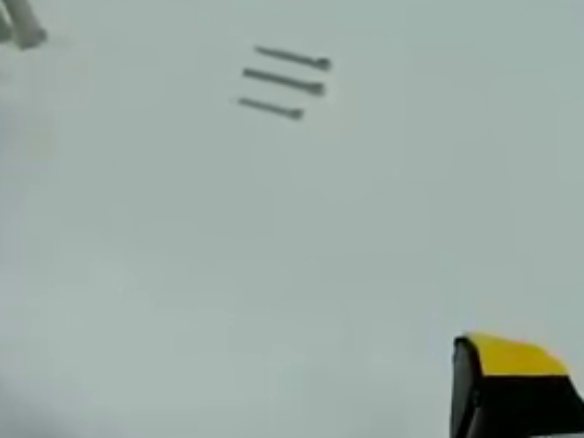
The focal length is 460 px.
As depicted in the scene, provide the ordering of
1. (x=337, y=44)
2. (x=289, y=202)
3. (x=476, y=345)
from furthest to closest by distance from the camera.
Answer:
(x=337, y=44) > (x=289, y=202) > (x=476, y=345)

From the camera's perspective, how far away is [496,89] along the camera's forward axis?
25.7 cm

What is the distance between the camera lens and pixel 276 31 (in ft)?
0.980

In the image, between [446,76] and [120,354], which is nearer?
[120,354]

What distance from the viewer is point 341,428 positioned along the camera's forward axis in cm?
16.0

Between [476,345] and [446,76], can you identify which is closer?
[476,345]

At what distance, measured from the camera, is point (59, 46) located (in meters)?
0.305

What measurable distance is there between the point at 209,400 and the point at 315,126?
149mm

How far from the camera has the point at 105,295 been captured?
19.1 cm

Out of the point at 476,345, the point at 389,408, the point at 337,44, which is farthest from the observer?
the point at 337,44

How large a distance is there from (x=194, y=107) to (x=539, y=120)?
0.680 ft

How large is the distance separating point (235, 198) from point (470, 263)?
11.4 centimetres

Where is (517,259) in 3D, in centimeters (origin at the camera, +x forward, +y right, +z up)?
(19.6, 10.5, -2.2)

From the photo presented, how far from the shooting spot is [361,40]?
11.35 inches

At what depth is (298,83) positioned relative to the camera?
0.872 ft

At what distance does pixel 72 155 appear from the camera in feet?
0.786

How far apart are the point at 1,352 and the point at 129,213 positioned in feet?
0.305

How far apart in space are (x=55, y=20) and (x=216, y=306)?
0.995 feet

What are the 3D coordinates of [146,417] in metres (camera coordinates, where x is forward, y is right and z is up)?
(0.161, -0.051, -0.079)

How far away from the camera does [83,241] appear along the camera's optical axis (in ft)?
0.678

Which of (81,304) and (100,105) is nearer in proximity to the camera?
(81,304)

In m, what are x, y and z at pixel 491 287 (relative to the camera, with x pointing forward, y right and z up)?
(0.189, 0.089, -0.032)

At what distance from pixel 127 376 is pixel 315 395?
0.244 ft
